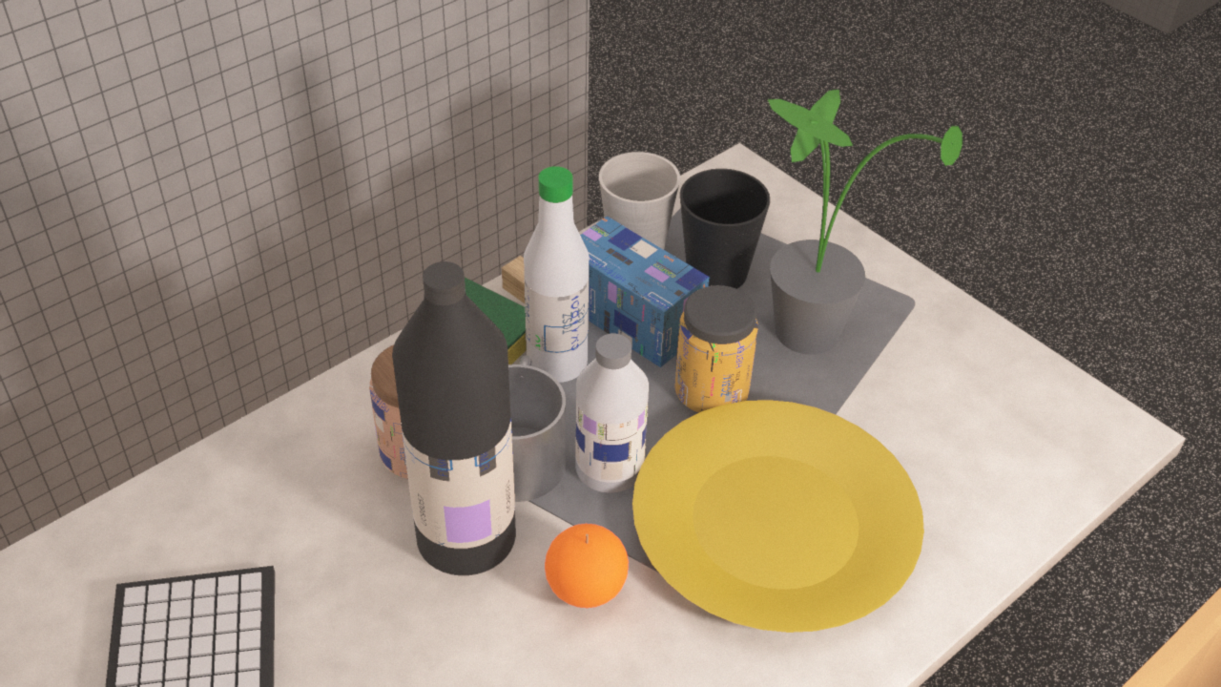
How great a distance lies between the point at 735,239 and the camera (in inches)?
54.09

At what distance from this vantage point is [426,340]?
1.01 metres

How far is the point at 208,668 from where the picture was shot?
109.8cm

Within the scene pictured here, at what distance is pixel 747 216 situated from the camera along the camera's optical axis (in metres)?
1.44

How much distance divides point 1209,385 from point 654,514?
164.4 cm

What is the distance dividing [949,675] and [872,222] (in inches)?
40.88

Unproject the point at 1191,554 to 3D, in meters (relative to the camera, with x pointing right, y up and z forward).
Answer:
(0.938, -0.341, 2.217)

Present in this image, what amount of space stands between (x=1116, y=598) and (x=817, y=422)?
1.10 m

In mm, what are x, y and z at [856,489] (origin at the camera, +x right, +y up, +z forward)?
(223, -132, 1250)

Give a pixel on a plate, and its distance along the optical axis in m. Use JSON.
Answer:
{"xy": [778, 516], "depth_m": 1.230}

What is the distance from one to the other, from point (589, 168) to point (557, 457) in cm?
172.3

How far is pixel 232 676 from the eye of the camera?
109.3 centimetres

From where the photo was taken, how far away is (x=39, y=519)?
1602 mm

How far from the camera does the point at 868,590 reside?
116.3 cm

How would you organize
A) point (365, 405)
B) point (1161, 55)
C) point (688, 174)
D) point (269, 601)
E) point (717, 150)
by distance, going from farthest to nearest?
point (1161, 55) → point (717, 150) → point (688, 174) → point (365, 405) → point (269, 601)

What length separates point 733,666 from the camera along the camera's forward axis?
1129 mm

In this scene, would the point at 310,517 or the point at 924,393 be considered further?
the point at 924,393

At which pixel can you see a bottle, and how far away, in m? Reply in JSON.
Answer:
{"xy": [456, 427], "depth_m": 1.048}

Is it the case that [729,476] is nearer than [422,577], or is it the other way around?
[422,577]
